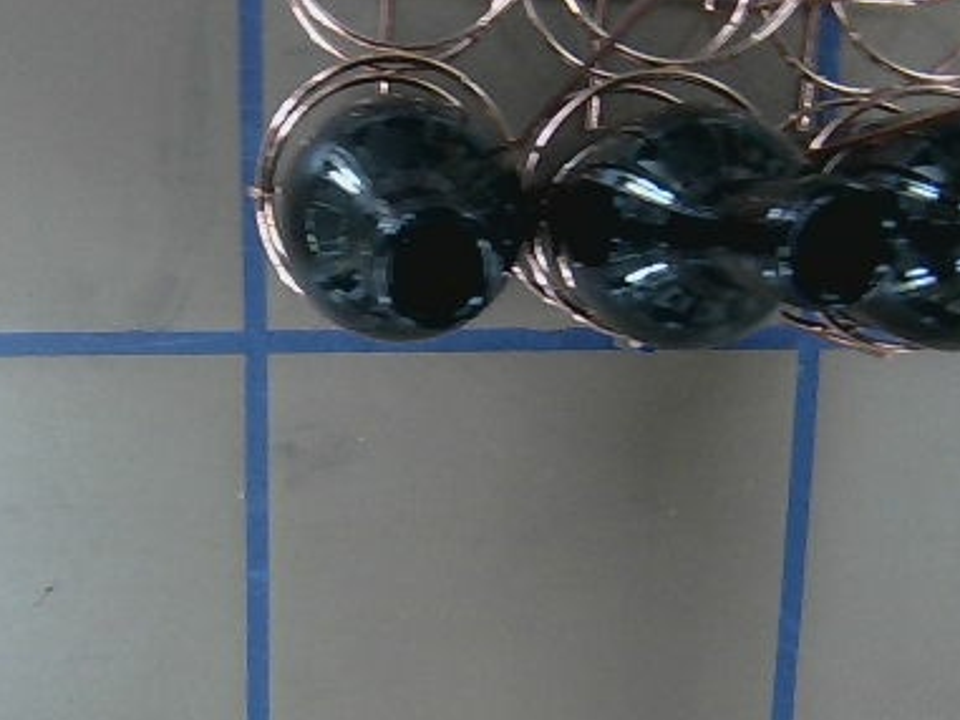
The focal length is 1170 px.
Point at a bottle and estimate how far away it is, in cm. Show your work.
Position in the image: (691, 222)
Edge pixels: (675, 110), (749, 332)
Apparent size = √((749 - 675)² + (332 - 110)²) = 234 px
Actual size ≈ 6.7 cm
Depth = focal length · actual size / apparent size = 1170 · 6.7 / 234 = 33.5 cm
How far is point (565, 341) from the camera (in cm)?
49.8
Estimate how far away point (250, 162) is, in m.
0.485
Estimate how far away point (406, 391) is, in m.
0.502
